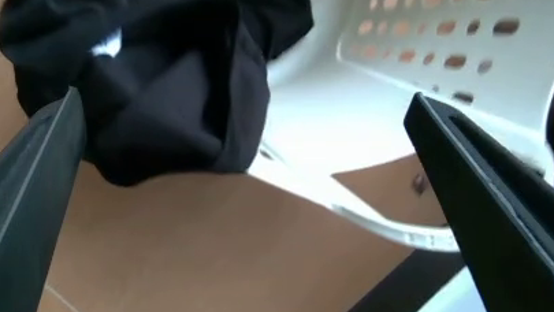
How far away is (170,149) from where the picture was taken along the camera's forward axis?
26.1cm

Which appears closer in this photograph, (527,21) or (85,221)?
(527,21)

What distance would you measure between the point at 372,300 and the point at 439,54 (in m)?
0.42

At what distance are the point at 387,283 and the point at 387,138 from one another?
41.0 cm

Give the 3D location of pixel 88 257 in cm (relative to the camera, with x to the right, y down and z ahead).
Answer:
(-25.8, 14.1, 58.2)

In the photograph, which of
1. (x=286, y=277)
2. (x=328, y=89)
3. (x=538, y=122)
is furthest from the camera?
(x=286, y=277)

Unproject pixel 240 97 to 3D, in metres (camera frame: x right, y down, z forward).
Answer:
(-0.025, -0.039, 0.293)

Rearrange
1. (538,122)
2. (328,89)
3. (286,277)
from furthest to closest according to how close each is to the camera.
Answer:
(286,277) → (328,89) → (538,122)

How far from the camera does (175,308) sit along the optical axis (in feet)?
2.10

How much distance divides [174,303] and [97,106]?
0.46 meters

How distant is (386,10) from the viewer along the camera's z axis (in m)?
0.53

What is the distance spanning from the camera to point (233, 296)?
65.9 centimetres

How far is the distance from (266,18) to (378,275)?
42.6cm

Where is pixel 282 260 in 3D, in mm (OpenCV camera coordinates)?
(6, 153, 665)

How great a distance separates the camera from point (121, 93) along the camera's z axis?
0.800 ft

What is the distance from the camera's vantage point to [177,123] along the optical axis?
25.6 cm

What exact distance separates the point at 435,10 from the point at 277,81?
8.02 inches

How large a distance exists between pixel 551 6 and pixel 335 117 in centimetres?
19.0

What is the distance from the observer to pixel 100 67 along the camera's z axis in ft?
0.78

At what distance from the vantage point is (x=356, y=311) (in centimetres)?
71.4

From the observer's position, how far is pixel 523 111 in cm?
34.4

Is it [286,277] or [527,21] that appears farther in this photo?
[286,277]

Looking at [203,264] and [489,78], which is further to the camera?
[203,264]
